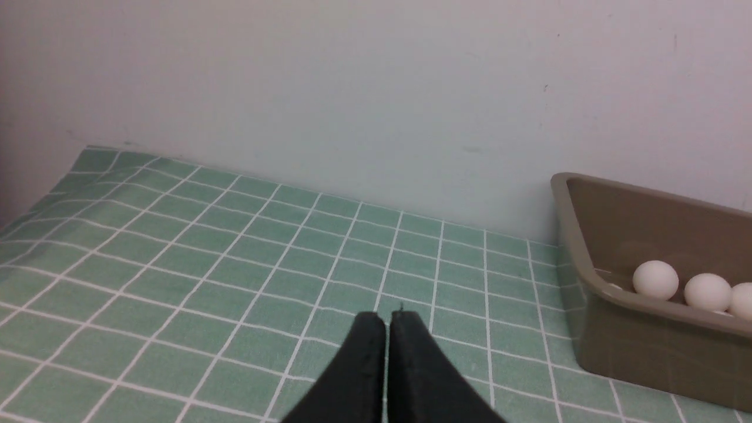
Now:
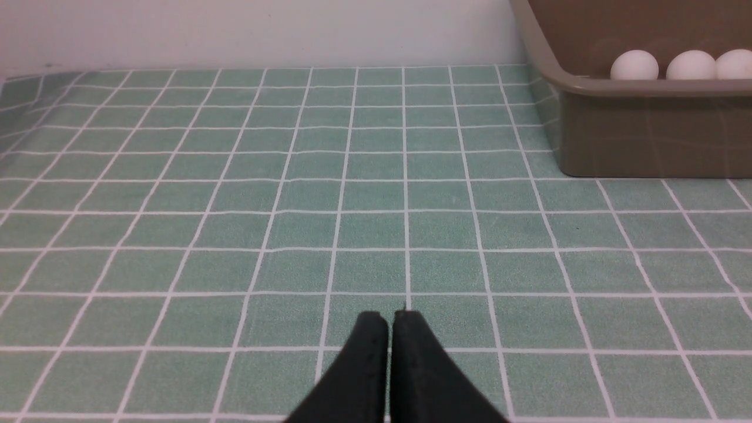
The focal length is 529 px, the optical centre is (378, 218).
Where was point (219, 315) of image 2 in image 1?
out of view
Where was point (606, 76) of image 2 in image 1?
[629, 279]
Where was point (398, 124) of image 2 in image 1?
[431, 276]
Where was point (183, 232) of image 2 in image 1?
[214, 338]
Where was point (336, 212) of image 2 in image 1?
hidden
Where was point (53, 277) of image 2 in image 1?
[85, 355]
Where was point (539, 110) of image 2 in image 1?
[562, 295]
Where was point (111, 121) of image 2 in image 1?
[171, 211]
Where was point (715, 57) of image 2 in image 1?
[732, 285]
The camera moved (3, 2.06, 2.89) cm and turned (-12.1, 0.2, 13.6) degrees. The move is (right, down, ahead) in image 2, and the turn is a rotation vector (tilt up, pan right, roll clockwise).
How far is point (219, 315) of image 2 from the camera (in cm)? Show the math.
In image 1: out of view, so can't triangulate
Estimated depth: about 31.2 cm
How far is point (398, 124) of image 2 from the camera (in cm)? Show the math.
In image 1: (431, 276)
Lens distortion: small
Without the rotation = (431, 276) rotated by (12.1, -0.2, -13.6) degrees = (428, 151)
Parallax in x = 428 - 398 = 30 px
Pixels from centre = 428 - 378 = 50 px
Depth = (focal length * move right - pixels from centre * move ahead) / parallax = (529 * 3 - 50 * 2.89) / 30 = (1587 - 144.5) / 30 = 1442.5 / 30 = 48.1 cm
